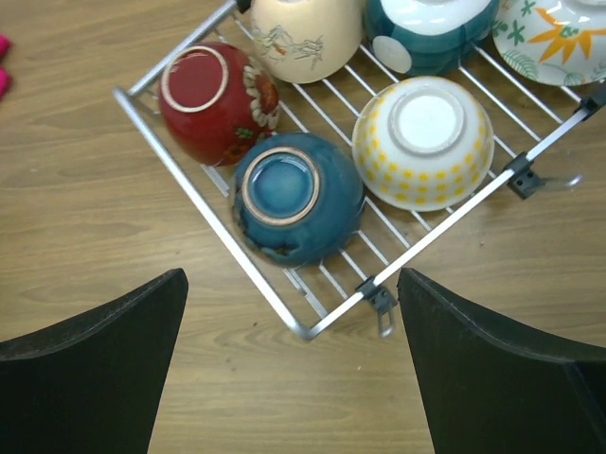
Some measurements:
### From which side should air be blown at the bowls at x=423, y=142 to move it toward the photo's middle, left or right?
right

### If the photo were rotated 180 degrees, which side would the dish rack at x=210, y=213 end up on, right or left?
right

